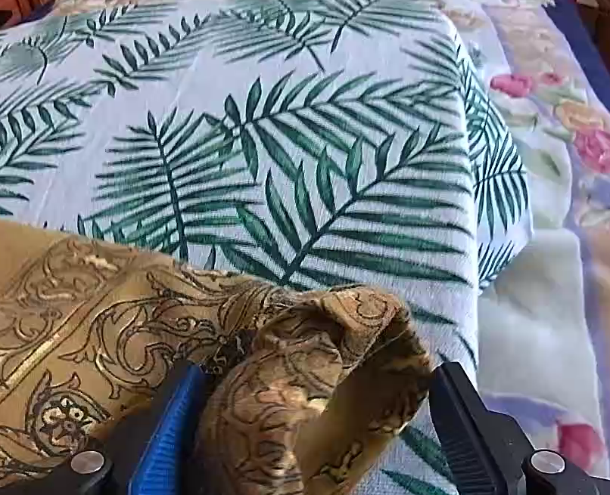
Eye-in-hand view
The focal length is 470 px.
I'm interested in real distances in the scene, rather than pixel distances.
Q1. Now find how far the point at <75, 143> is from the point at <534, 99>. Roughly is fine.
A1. approximately 71 cm

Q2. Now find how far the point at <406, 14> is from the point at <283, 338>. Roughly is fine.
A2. approximately 31 cm

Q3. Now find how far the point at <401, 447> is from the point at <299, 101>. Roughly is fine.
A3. approximately 19 cm

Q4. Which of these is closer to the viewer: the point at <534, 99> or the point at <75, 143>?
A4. the point at <75, 143>

